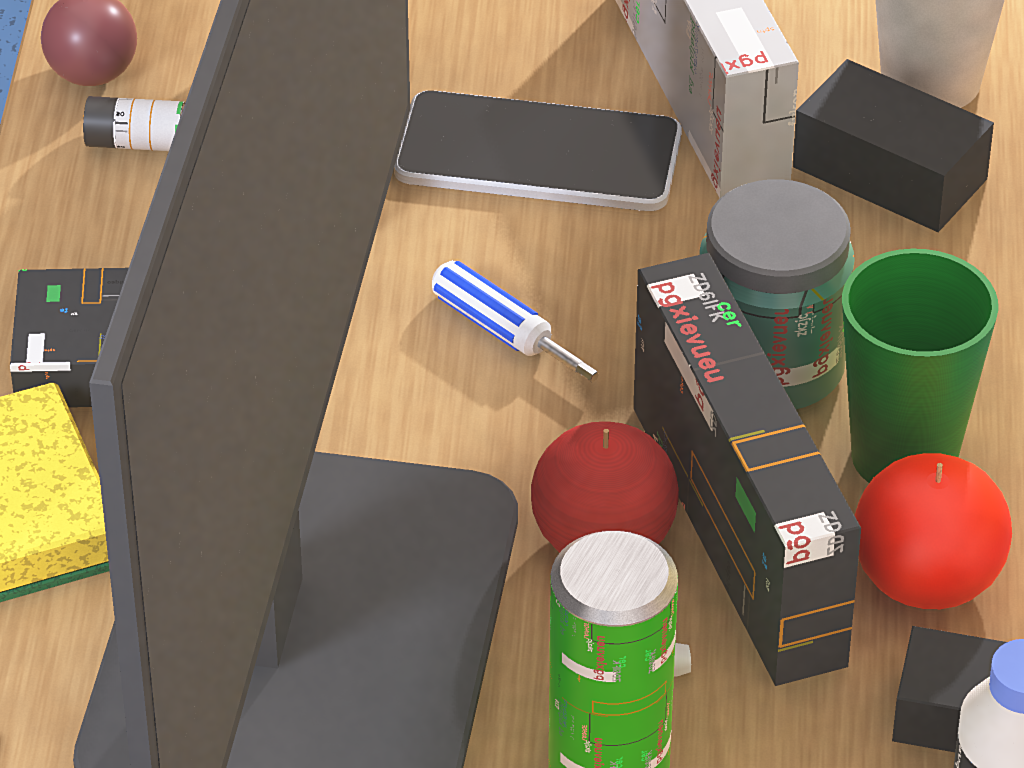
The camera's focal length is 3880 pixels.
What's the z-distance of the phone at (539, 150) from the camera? Maybe 1.99 m.
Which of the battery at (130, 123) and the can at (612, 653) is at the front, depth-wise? The can is nearer.
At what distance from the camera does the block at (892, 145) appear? 1.95 m.
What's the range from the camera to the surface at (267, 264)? Depth: 1.54 m.
